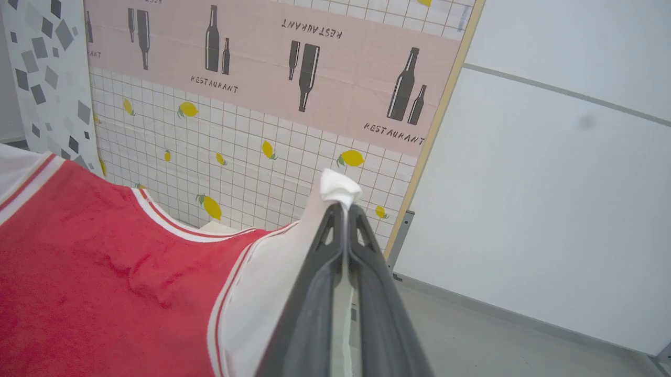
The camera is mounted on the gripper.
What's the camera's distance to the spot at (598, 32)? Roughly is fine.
~67 cm
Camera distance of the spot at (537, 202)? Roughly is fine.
~87 cm
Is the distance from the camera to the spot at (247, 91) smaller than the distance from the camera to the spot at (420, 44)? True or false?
false
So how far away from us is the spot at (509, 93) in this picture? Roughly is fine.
~78 cm
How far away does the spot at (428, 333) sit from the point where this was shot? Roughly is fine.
~94 cm
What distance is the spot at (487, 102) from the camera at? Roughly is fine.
~81 cm
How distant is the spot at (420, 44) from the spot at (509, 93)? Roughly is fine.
~36 cm
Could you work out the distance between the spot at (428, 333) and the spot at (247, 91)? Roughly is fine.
~106 cm
